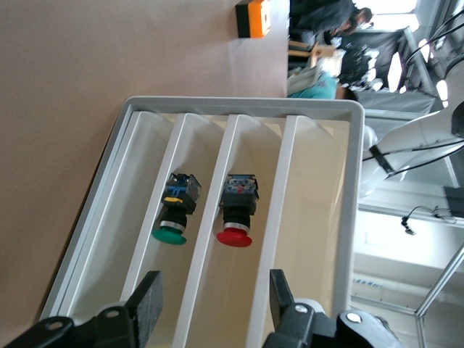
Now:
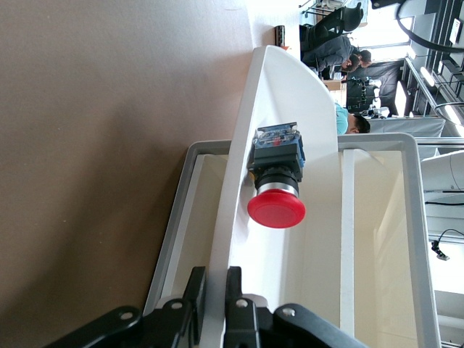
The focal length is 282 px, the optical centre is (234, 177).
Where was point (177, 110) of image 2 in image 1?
[105, 57]
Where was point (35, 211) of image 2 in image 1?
out of view
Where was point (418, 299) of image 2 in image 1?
[335, 282]
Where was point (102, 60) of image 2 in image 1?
out of view
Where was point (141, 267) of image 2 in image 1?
[53, 232]
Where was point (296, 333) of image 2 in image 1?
on the gripper
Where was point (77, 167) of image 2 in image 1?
out of view
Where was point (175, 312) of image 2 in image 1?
on the gripper
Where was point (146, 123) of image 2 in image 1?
[55, 68]
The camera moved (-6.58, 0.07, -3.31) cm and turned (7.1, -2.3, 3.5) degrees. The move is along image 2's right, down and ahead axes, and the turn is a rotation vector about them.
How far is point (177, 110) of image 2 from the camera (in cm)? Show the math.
In image 1: (105, 57)
Lens distortion: small
Corrected for the turn = (105, 57) rotated by (-7.1, 2.3, -3.5) degrees = (118, 105)
Shift in x = 118 - 177 = -59 px
Pixels from centre = 118 - 234 = -116 px
Depth = (focal length * move right - pixels from centre * move ahead) / shift = (282 * (-6.58) - (-116) * (-3.31)) / (-59) = (-1855.56 - 383.96) / (-59) = -2239.52 / (-59) = 38.0 cm
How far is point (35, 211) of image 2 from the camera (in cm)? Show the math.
In image 1: out of view, so can't triangulate
Depth ~ 20.5 cm
